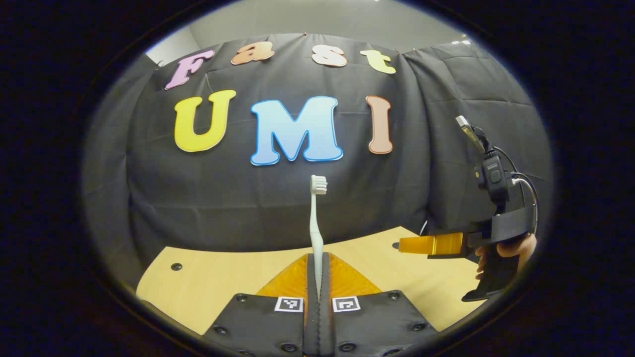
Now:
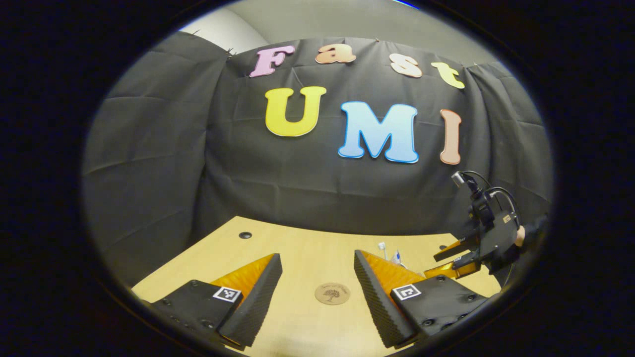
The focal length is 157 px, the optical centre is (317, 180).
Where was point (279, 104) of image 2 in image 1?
[187, 116]
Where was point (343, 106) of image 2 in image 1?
[253, 107]
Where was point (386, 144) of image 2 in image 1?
[304, 143]
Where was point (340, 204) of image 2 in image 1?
[264, 218]
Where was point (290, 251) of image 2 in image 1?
[222, 279]
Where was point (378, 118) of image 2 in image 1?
[292, 116]
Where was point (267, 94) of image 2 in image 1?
[176, 106]
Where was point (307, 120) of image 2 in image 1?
[216, 129]
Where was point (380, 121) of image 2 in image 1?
[294, 118]
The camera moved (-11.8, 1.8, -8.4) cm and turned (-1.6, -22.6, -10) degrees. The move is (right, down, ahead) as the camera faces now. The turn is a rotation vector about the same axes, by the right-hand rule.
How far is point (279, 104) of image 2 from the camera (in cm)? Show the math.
In image 1: (187, 116)
Lens distortion: too large to triangulate
Depth ≈ 82.2 cm
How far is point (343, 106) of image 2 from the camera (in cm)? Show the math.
In image 1: (253, 107)
Lens distortion: too large to triangulate
Depth ≈ 78.7 cm
